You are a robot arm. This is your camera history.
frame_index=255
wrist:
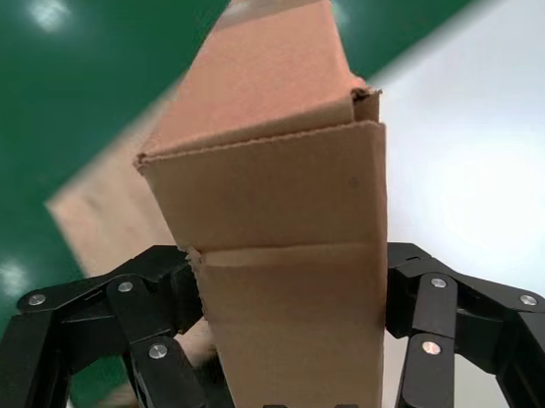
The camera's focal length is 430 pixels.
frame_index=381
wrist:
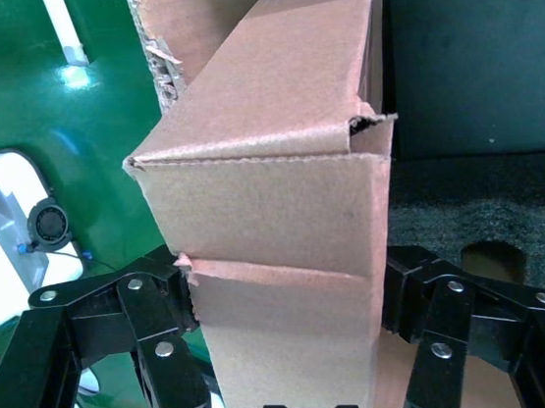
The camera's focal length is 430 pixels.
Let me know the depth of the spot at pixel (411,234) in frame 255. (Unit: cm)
46.7 cm
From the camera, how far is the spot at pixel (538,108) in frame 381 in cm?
42.2 cm
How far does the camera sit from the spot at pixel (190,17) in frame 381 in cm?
22.6 cm
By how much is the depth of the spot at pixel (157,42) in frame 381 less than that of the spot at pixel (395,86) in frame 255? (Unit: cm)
25.9 cm
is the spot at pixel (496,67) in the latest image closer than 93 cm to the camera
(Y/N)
Y
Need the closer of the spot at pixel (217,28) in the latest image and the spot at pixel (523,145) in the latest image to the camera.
the spot at pixel (217,28) in the latest image
